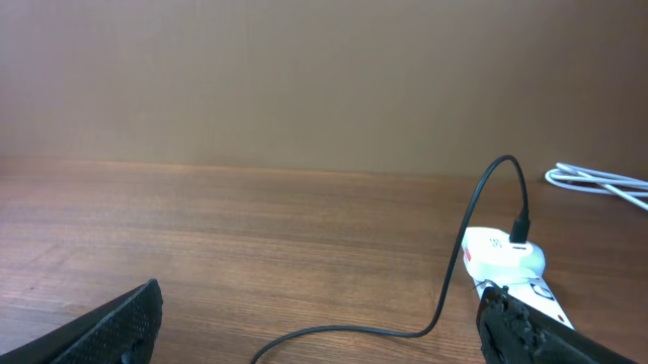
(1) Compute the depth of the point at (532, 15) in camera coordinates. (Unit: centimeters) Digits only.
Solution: 49.3
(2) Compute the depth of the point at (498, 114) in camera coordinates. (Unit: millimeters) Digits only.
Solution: 562
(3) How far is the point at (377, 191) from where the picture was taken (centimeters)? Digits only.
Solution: 56.8
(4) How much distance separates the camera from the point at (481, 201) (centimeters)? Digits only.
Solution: 53.0
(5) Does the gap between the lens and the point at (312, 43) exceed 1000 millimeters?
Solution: No
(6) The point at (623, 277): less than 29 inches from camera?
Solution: Yes
